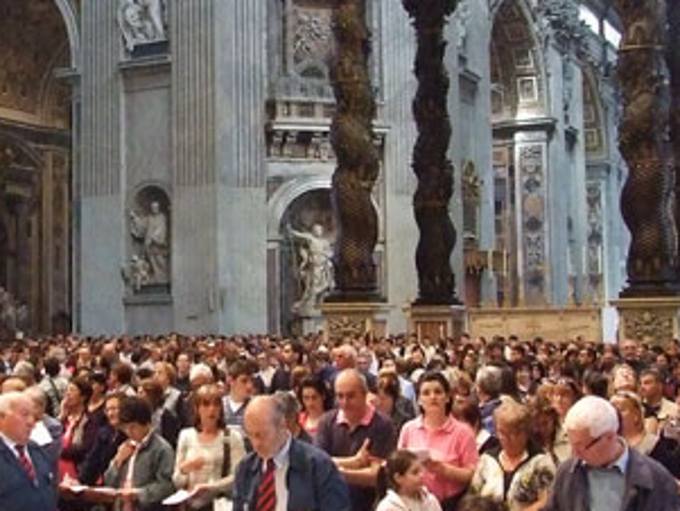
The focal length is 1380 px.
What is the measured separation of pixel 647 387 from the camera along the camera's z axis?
8.82 metres

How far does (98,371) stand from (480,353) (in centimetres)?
503

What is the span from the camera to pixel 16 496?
5541 millimetres

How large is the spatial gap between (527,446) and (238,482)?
5.00 feet

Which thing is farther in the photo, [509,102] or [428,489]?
[509,102]

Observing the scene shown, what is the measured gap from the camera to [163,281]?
84.4ft

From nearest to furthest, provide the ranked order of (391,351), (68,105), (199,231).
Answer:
(391,351) → (199,231) → (68,105)

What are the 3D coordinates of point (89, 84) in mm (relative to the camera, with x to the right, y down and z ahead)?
(-4903, -3342, 26606)

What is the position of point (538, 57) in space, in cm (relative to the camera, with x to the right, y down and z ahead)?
(478, -481, 3404)

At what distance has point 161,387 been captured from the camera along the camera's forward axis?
29.7 ft

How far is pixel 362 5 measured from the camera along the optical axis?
645 inches

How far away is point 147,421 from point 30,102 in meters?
25.1

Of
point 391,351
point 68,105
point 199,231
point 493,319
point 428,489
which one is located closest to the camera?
point 428,489

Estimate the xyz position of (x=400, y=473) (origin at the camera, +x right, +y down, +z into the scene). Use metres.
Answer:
(0.24, 0.89, 5.73)

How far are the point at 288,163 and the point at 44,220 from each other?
7517 millimetres

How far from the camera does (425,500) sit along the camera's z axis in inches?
229

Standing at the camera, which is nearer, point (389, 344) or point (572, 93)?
point (389, 344)

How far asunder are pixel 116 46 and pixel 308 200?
478 cm

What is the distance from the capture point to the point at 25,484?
5.58 meters

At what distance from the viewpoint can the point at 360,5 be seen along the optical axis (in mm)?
16356

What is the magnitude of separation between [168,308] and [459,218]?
6.48m

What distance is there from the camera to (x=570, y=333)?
20823mm

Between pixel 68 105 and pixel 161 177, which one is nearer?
pixel 161 177
